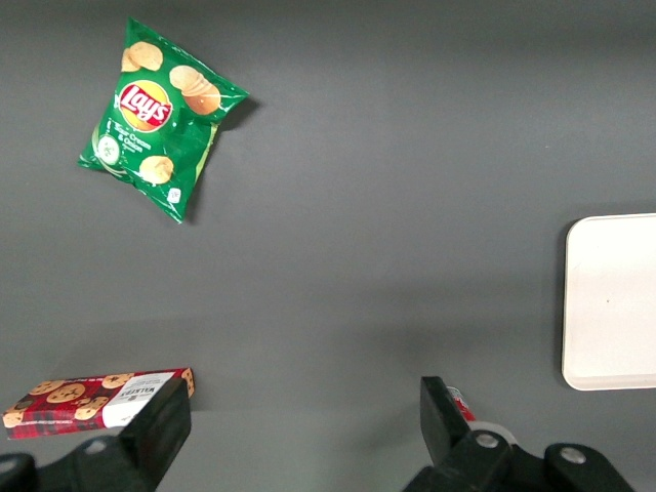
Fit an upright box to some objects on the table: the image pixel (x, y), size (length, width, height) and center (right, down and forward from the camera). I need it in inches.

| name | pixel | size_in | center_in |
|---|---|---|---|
| green chip bag | [157, 131] | [7.7, 6.2, 3.2] | [-8.7, -6.3, 20.7] |

